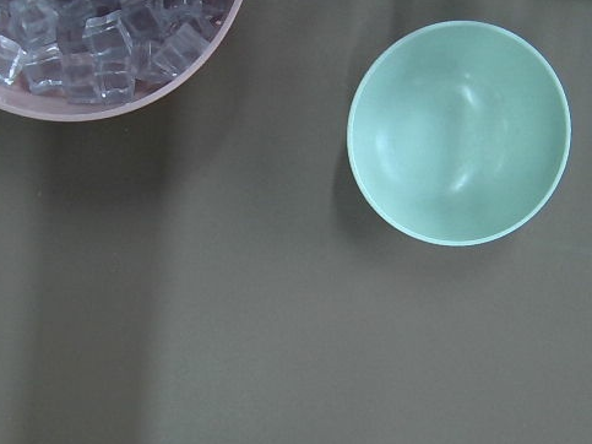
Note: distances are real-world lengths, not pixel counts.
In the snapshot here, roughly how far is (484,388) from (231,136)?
0.257 m

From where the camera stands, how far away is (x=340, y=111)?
399mm

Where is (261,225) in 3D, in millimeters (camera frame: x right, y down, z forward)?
(-24, 2, 400)

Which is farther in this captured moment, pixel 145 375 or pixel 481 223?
pixel 145 375

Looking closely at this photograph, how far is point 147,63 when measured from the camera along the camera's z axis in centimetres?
33.1

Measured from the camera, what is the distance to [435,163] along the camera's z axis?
397mm

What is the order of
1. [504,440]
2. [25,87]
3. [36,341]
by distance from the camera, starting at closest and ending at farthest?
1. [25,87]
2. [36,341]
3. [504,440]

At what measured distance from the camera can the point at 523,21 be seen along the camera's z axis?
403 mm

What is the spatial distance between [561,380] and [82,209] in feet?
1.201

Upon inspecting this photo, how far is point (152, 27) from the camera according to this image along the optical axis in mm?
326

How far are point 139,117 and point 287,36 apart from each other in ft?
0.384

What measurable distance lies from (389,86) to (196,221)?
159mm

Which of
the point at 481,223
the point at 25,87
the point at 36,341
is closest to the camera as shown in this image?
the point at 25,87

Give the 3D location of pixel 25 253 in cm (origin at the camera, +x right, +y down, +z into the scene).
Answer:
(-19.1, 2.2, 38.9)

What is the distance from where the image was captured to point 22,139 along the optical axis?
0.383 m

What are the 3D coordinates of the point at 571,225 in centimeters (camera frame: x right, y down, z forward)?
(19.6, 0.2, 41.7)

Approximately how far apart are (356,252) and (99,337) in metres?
0.193

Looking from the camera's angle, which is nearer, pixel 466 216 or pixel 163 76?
pixel 163 76

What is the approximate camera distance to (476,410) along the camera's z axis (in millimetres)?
422

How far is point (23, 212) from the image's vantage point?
387mm

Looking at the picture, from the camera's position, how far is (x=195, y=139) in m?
0.393

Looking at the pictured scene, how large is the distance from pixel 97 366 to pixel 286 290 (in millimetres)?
146
